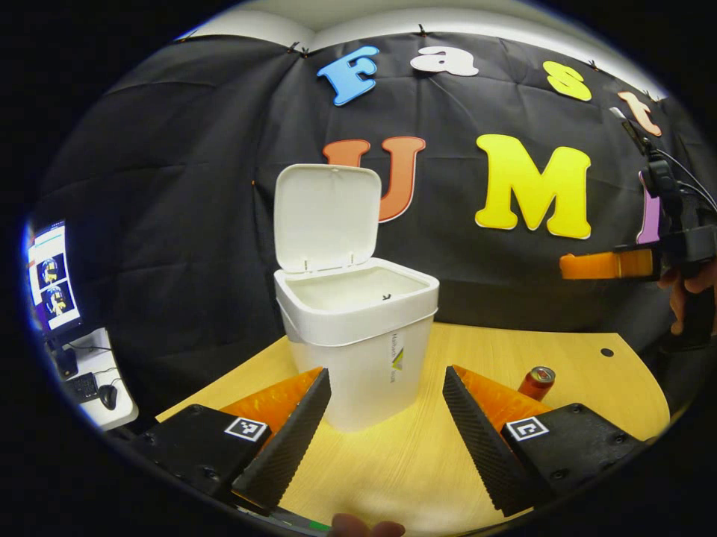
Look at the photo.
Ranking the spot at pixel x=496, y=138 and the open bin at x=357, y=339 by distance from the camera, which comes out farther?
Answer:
The spot at pixel x=496, y=138
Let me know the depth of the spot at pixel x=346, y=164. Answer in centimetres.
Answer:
64.6 cm
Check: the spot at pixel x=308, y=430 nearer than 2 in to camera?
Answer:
No
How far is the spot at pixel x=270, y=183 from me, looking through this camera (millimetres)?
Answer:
710 mm
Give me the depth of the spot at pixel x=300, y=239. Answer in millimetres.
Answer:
367 mm
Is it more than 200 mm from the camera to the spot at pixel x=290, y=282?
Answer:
Yes
